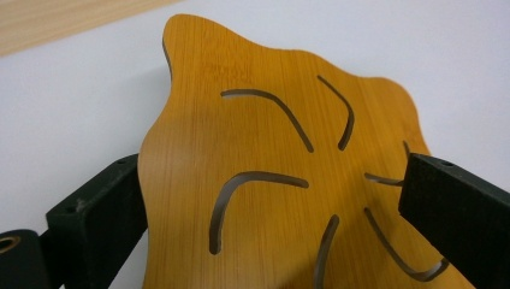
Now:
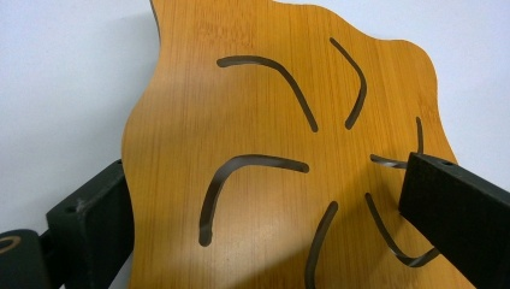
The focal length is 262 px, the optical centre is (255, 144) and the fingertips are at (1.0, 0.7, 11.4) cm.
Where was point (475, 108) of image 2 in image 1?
[454, 134]
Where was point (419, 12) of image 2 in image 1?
[394, 53]
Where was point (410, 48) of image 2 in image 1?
[389, 84]
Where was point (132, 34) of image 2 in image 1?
[146, 87]
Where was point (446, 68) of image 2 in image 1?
[423, 100]
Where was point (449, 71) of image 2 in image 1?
[426, 103]
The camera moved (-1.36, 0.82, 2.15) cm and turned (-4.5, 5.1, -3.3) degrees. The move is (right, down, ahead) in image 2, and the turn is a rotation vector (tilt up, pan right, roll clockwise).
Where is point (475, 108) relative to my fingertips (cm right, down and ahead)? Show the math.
Same point in image 1: (454, 134)
Lens distortion: small
Corrected for the turn = (454, 134) rotated by (4.5, -5.1, 3.3) degrees = (421, 125)
Disparity in x = 421 - 475 = -54 px
Pixels from centre = 421 - 255 = 166 px
Depth = (focal length * move right - pixels from centre * move ahead) / disparity = (262 * (-1.36) - 166 * 2.15) / (-54) = (-356.32 - 356.9) / (-54) = -713.22 / (-54) = 13.2 cm
Right of the camera = (x - centre x) * depth / focal length = (475 - 255) * 13.2 / 262 = 11.1 cm
Down from the camera = (y - centre y) * depth / focal length = (108 - 144) * 13.2 / 262 = -1.8 cm
From the fingertips = (right, down, depth) - fingertips = (11.1, -1.8, 13.2) - (1.0, 0.7, 11.4) = (10.1, -2.5, 1.8) cm
Between the fingers? no
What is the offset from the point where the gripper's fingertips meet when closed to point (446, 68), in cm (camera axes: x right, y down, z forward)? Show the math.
Same point in image 1: (423, 100)
Lens distortion: small
Corrected for the turn = (423, 100) rotated by (4.5, -5.1, 3.3) degrees = (397, 90)
Disparity in x = 397 - 446 = -49 px
Pixels from centre = 397 - 255 = 142 px
Depth = (focal length * move right - pixels from centre * move ahead) / disparity = (262 * (-1.36) - 142 * 2.15) / (-49) = (-356.32 - 305.3) / (-49) = -661.62 / (-49) = 13.5 cm
Right of the camera: about 10.0 cm
Down from the camera: about -4.0 cm
From the fingertips = (right, down, depth) - fingertips = (10.0, -4.0, 13.5) - (1.0, 0.7, 11.4) = (9.0, -4.7, 2.1) cm
Between the fingers? no
